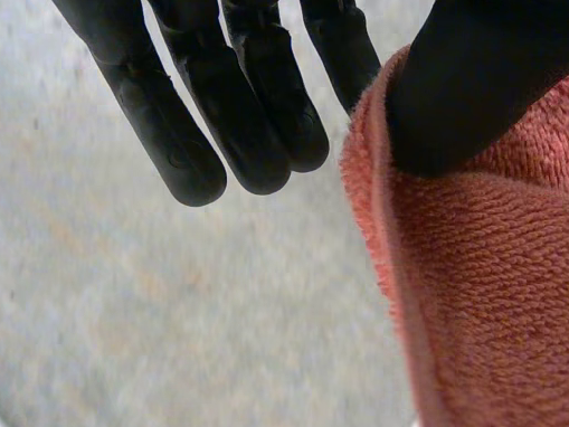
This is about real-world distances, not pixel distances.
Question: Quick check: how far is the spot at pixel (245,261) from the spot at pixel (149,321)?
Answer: Around 0.17 meters.

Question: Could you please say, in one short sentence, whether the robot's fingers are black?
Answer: Yes, the robot's fingers are black.

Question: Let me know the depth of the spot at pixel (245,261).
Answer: Around 0.69 meters.

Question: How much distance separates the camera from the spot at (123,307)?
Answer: Around 0.67 meters.

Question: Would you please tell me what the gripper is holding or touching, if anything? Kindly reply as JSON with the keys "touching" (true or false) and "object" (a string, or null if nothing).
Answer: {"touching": true, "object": "reddish-orange terry cloth"}

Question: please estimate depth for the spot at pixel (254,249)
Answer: Around 0.70 meters.

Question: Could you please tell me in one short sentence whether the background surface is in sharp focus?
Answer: No, the pale speckled background is blurry.

